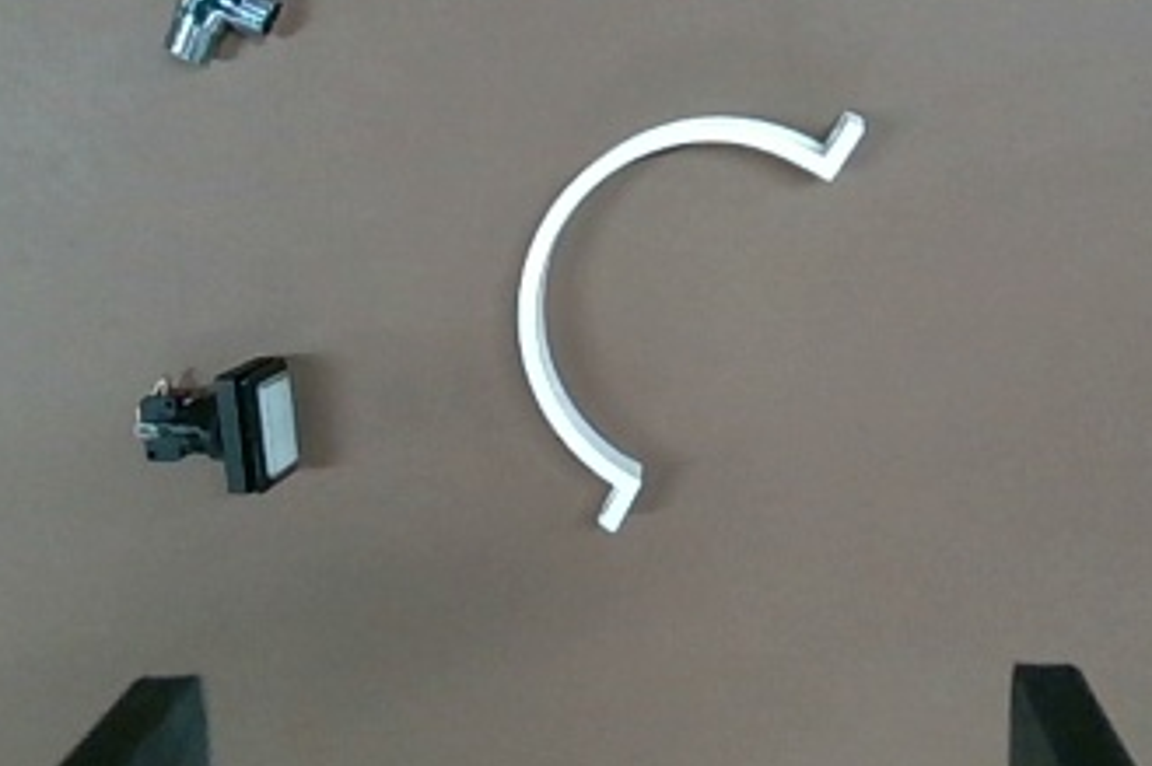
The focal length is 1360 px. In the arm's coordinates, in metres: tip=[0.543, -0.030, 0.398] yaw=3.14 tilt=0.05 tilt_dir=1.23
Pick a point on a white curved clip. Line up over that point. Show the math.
White curved clip: at (537, 281)
Spot straight below the gripper: (692, 207)
Error right in the picture ≈ -0.064 m
Error up in the picture ≈ -0.026 m
Picture right, in the arm's axes = (cos(yaw), sin(yaw)) = (cos(3.14), sin(3.14)) = (-1.000, 0.002)
Picture up, in the arm's axes = (-sin(yaw), cos(yaw)) = (-0.002, -1.000)
Move = error right × picture right + error up × picture up = -0.064 × (-1.000, 0.002) + (-0.026) × (-0.002, -1.000) = (0.064, 0.026) m
Goal = tip + move = (0.543, -0.030) + (0.064, 0.026) = (0.607, -0.004) m
Length of the move = √(0.064² + 0.026²) = 0.069 m
Lined up before moving (within 0.02 m)? 0.069 ≥ 0.02, so no
